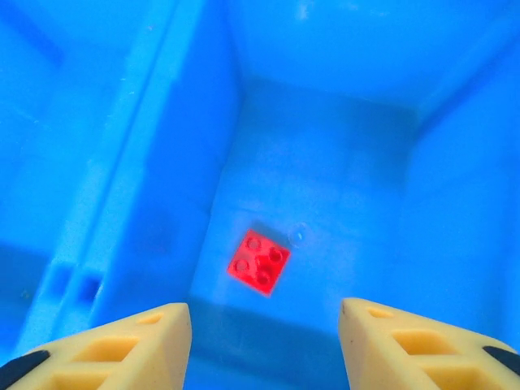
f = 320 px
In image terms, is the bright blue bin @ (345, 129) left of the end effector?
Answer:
No
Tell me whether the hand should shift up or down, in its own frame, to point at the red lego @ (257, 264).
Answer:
Shift down.
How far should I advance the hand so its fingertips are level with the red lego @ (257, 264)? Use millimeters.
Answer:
About 95 millimeters, forward only.
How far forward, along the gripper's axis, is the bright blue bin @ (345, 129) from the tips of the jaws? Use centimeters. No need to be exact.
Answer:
Estimated 16 centimeters.
